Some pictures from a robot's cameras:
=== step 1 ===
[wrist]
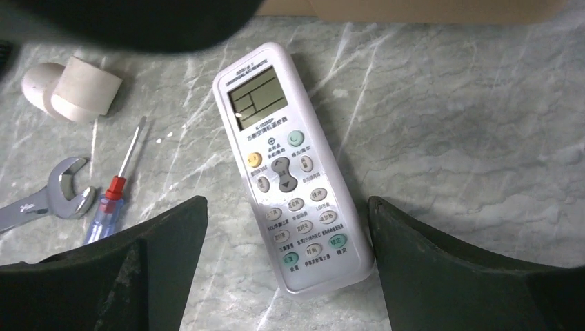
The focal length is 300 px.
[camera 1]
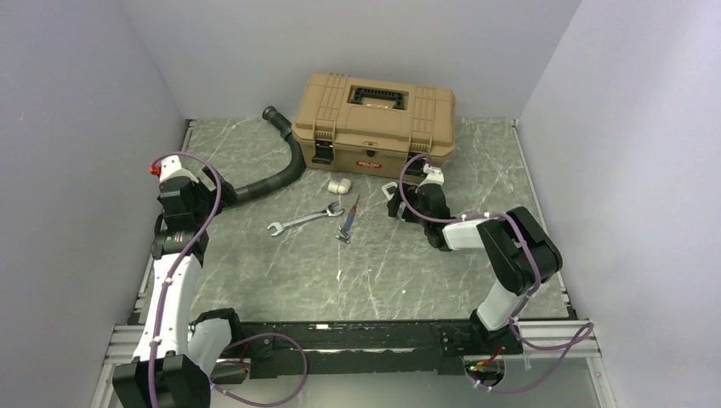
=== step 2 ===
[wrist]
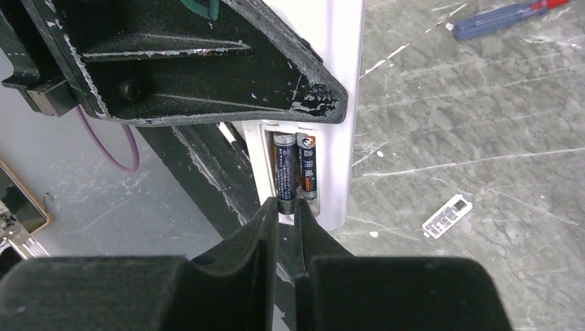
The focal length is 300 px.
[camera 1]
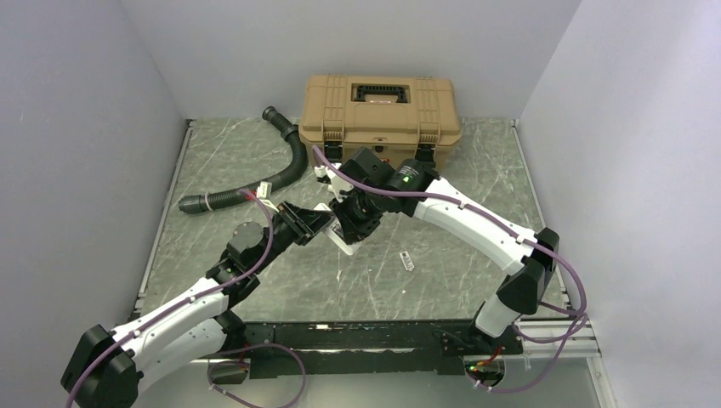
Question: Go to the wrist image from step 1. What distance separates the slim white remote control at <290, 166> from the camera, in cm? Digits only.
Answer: 15.0

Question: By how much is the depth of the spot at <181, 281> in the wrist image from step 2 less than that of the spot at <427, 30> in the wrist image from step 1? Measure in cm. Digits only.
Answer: 12.1

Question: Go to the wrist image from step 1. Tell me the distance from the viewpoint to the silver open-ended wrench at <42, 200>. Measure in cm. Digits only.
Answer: 24.1

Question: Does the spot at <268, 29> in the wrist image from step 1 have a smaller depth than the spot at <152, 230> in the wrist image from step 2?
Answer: yep

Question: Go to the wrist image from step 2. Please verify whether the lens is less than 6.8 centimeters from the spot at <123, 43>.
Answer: nope

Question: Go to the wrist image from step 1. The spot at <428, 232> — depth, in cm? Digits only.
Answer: 9.4

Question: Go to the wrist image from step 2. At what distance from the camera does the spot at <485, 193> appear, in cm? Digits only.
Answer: 32.6

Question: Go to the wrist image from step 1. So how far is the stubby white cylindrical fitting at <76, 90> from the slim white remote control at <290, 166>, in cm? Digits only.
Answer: 16.7

